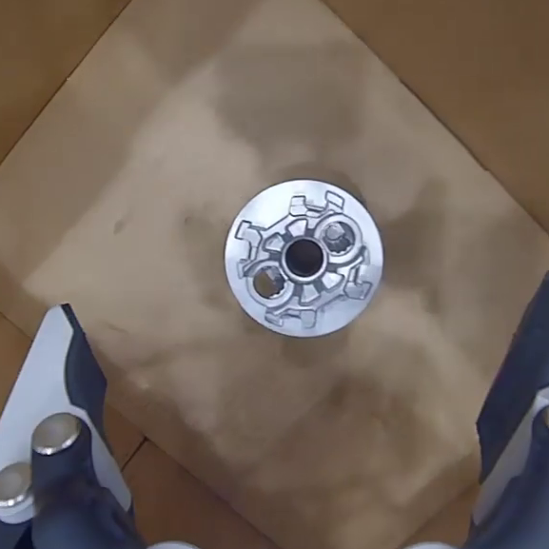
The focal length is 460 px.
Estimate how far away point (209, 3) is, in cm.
20.6
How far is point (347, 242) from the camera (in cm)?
17.0
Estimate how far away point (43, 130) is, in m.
0.215
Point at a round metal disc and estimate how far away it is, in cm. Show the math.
Location: (304, 249)
Endpoints: (225, 258), (382, 258)
Apparent size = 382 - 225 = 157 px
True size ≈ 5.9 cm
Distance = focal length × true size / apparent size = 460 × 5.9 / 157 = 17.3 cm
